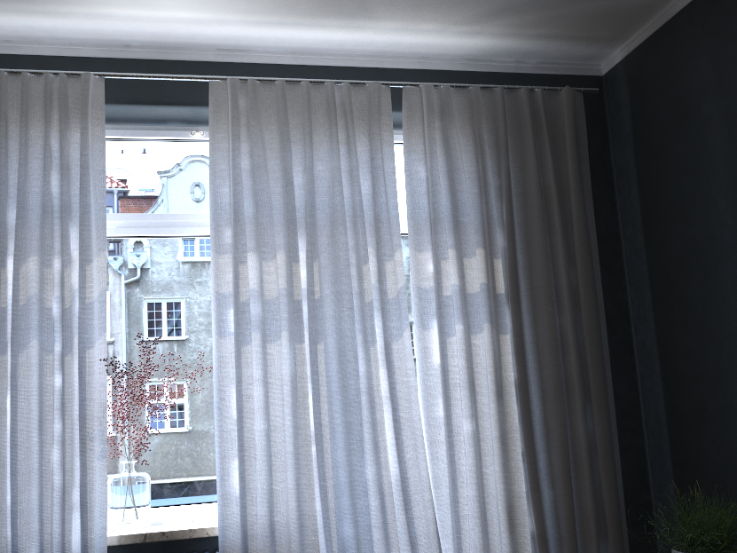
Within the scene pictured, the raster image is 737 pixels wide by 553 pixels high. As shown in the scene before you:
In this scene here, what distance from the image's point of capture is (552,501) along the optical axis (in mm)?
3513

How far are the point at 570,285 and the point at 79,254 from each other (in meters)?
2.18

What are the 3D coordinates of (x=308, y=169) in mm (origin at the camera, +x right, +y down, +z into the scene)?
(-268, -472, 3491)

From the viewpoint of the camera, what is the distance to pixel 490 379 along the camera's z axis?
355cm

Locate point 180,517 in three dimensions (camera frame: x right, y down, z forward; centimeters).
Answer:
(-84, 108, 349)

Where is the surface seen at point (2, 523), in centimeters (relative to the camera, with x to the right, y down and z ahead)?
(-139, 94, 296)

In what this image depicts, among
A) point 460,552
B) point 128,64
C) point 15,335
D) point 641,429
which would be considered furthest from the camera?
point 641,429

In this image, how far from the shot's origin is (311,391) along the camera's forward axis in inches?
131

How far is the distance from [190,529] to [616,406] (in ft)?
6.84

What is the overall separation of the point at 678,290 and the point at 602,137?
966 mm

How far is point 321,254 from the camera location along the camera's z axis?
11.4 ft

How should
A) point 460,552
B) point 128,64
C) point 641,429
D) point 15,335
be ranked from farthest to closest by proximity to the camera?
point 641,429, point 128,64, point 460,552, point 15,335

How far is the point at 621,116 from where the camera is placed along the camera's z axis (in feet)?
13.2

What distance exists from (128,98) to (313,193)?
97 centimetres

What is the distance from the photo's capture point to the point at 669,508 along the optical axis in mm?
3674

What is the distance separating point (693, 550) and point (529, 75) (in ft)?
7.94

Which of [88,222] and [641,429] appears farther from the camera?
[641,429]

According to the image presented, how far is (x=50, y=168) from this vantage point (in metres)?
3.25

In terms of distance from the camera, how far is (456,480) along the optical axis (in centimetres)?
338

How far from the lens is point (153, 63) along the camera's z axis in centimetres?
365

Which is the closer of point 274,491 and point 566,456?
point 274,491

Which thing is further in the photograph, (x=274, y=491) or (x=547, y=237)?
(x=547, y=237)

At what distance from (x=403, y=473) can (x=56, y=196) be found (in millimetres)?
1858
